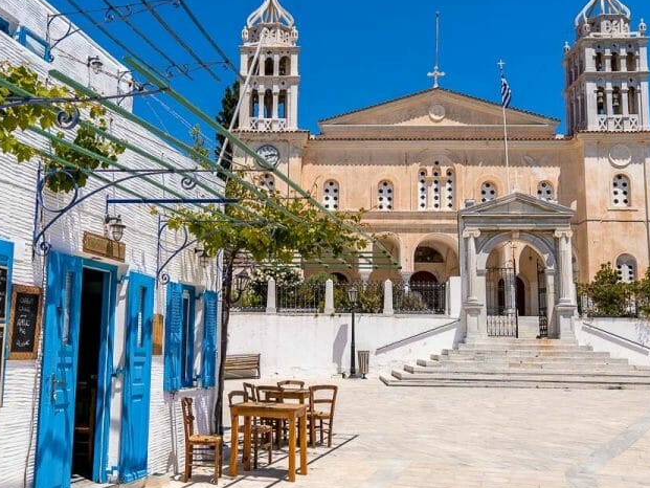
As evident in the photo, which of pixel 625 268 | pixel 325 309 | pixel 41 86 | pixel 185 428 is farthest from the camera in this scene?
pixel 625 268

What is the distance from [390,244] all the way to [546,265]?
13.3m

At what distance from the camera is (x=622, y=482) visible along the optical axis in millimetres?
7331

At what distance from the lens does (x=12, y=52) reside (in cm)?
476

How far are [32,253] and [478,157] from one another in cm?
3262

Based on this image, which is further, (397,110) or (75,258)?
(397,110)

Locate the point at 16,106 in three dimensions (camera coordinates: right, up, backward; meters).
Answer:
(-1.51, 0.67, -3.19)

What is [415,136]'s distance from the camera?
1395 inches

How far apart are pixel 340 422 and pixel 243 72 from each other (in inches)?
1049

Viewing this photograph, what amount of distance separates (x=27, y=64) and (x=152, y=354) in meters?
3.10

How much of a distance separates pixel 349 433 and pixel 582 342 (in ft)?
46.8

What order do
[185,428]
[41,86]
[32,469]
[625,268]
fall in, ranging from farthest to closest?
[625,268]
[185,428]
[32,469]
[41,86]

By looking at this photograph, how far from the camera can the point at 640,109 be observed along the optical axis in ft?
115

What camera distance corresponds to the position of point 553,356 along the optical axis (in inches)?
813

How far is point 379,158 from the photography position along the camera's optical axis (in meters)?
35.4

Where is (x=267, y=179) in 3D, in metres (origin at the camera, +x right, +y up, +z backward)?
(-2.83, 3.14, -32.36)

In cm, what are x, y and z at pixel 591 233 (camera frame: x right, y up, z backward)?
(1318, 52, -3340)

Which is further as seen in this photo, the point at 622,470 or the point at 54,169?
the point at 622,470

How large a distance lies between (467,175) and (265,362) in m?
18.5

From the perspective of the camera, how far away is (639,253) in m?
33.1

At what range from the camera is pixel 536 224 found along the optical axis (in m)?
22.2

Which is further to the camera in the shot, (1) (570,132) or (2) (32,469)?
(1) (570,132)

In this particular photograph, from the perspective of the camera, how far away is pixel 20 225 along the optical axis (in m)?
4.71
